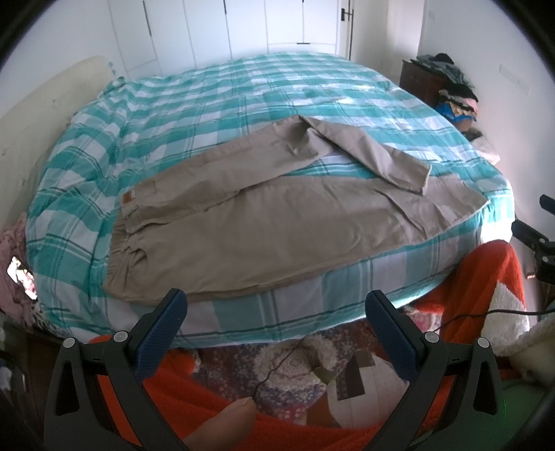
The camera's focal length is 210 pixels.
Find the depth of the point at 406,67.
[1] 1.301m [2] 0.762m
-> 1
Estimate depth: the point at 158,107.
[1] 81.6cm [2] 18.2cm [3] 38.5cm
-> 1
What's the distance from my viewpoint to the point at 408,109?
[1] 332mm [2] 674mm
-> 2
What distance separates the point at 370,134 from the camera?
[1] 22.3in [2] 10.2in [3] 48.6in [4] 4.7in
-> 1
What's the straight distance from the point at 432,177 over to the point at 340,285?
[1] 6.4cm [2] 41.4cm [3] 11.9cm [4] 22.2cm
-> 2
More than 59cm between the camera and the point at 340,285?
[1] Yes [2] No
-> 2
